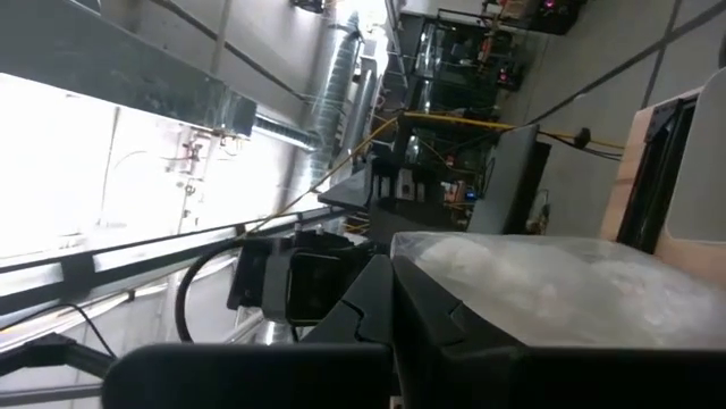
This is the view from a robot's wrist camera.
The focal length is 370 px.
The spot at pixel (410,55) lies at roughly 6.0m from the camera.
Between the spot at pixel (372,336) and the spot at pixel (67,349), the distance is 1.5m.
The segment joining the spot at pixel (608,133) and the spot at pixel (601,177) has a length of 0.4m.
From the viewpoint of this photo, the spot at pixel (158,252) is 2.0m away.
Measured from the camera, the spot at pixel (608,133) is 2.8m away.
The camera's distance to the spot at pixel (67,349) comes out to 1.2m.
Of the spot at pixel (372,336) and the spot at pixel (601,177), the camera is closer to the spot at pixel (372,336).
